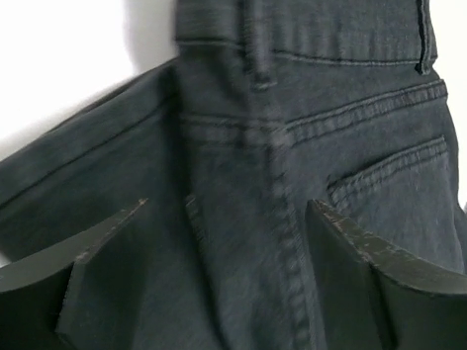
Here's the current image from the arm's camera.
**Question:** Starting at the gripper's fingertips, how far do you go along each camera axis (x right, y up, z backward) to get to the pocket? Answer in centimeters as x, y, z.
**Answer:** [9.5, -0.5, -7.0]

